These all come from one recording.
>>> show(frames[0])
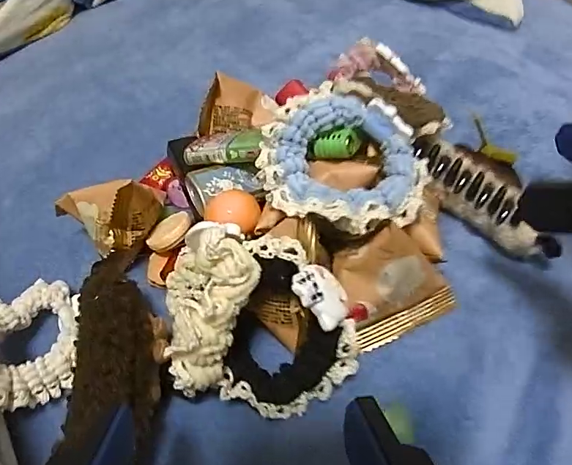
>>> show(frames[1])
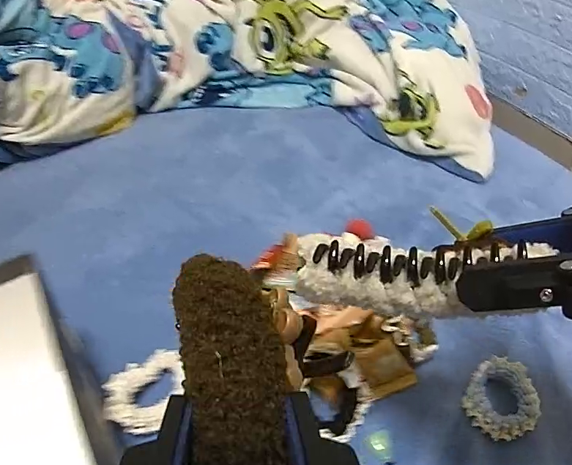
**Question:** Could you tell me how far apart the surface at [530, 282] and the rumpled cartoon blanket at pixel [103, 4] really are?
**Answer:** About 73 centimeters

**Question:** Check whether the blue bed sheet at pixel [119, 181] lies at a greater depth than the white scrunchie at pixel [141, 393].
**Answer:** Yes

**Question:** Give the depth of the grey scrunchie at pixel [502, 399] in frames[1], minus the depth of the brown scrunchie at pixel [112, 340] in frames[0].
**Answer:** 16 centimeters

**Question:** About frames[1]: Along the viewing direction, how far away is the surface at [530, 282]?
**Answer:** About 15 centimeters

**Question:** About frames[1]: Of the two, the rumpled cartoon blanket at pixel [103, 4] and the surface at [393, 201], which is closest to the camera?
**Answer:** The surface at [393, 201]

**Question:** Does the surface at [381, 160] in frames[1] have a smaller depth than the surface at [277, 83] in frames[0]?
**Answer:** No

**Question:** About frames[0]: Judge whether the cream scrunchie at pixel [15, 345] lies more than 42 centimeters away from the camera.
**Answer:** No

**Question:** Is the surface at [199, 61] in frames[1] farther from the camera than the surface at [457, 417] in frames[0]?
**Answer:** Yes

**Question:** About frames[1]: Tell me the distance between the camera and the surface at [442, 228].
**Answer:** About 45 centimeters

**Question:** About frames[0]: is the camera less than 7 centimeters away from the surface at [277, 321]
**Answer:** No

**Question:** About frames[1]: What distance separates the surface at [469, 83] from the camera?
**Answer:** About 60 centimeters

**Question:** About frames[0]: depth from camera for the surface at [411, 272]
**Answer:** About 16 centimeters

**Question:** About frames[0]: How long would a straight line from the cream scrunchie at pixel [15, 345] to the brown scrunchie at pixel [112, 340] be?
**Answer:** About 8 centimeters

